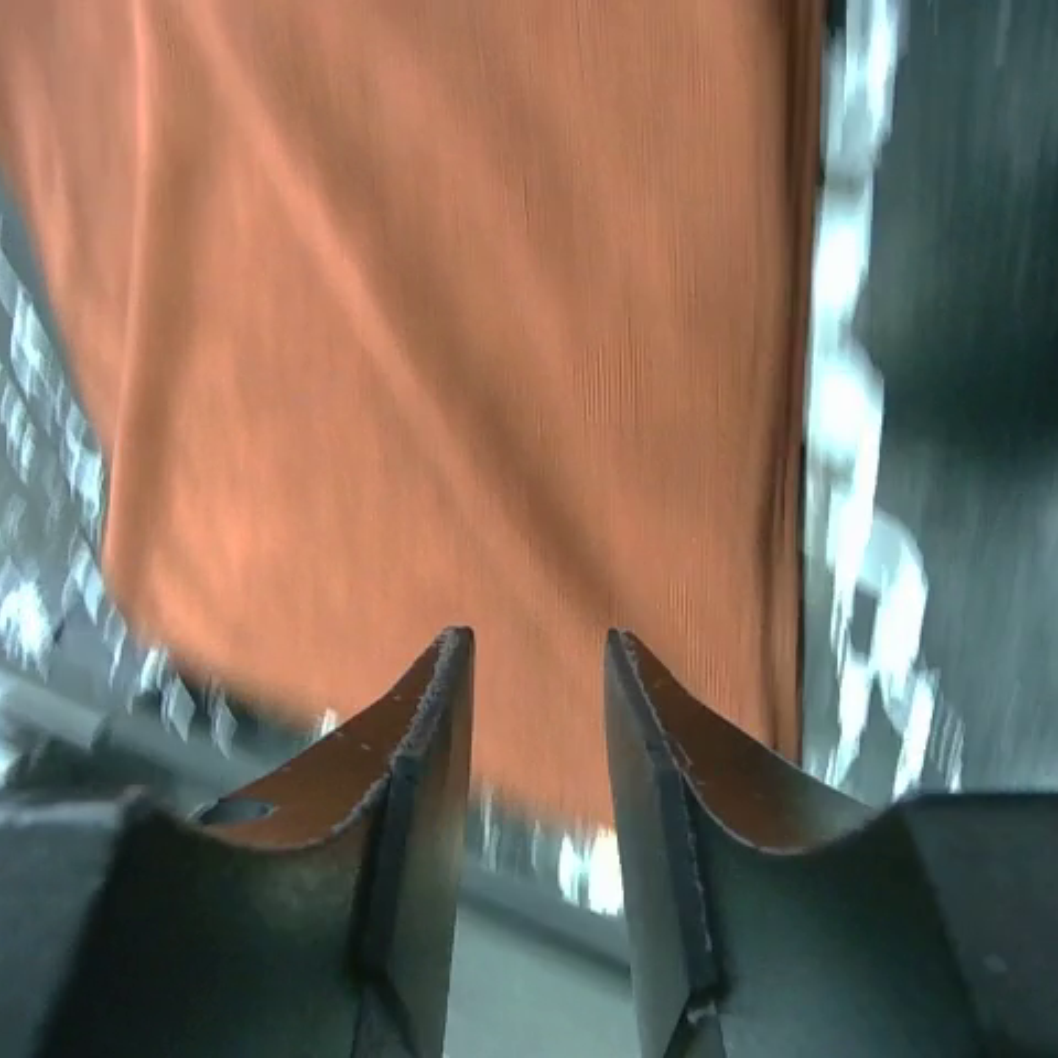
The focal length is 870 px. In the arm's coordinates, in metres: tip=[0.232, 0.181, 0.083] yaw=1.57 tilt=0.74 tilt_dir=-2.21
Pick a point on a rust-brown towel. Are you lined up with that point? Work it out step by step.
Rust-brown towel: pixel (428, 287)
Going straight down, the gripper lands at: (722, 510)
Gap right in the picture ≈ -0.085 m
Gap up in the picture ≈ 0.044 m
Picture right, in the arm's axes = (cos(yaw), sin(yaw)) = (cos(1.57), sin(1.57)) = (0.001, 1.000)
Picture up, in the arm's axes = (-sin(yaw), cos(yaw)) = (-1.000, 0.001)
Move = gap right × picture right + gap up × picture up = -0.085 × (0.001, 1.000) + 0.044 × (-1.000, 0.001) = (-0.044, -0.085) m
Goal = tip + move = (0.232, 0.181) + (-0.044, -0.085) = (0.188, 0.096) m
Length of the move = √((-0.044)² + (-0.085)²) = 0.096 m
Lined up (within 0.02 m)? 0.096 ≥ 0.02, so no
